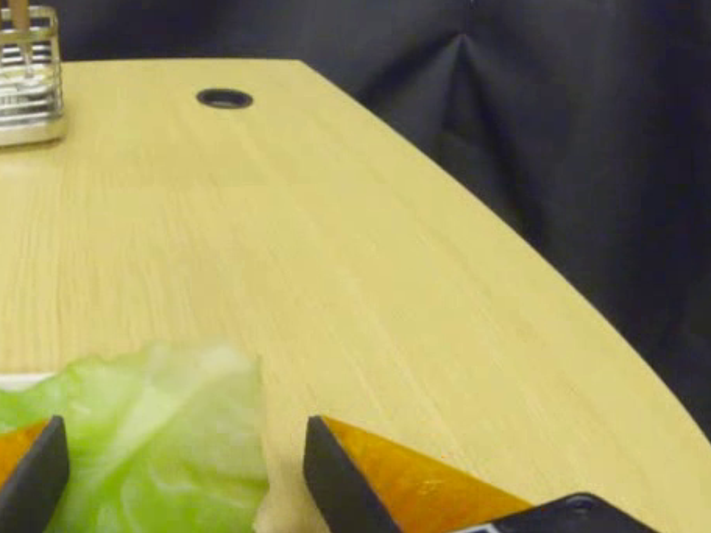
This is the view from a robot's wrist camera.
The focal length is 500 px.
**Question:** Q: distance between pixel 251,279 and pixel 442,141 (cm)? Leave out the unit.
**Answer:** 73.0

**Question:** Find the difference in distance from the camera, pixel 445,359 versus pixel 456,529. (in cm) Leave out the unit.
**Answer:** 15.4

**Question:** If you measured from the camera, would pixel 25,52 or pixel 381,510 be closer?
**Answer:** pixel 381,510

